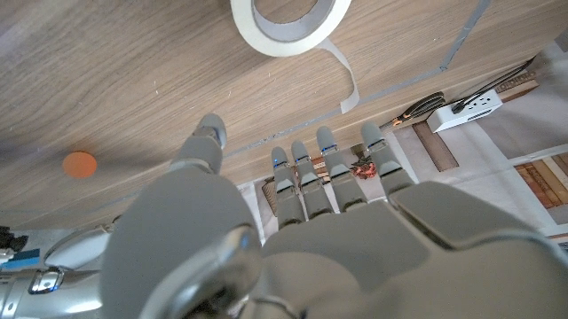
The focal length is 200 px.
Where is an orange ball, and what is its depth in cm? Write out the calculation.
Pixel: (79, 164)
Opposite edges: (79, 151), (79, 178)
Span in pixels = 178 - 151 = 27 px
Actual span ≈ 4.5 cm
Distance = focal length · actual span / span in pixels = 200 · 4.5 / 27 = 33.3 cm
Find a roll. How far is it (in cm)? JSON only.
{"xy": [291, 20], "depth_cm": 22.0}
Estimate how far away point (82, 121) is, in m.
0.29
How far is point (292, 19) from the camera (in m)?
0.22
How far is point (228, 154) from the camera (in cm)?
50.5
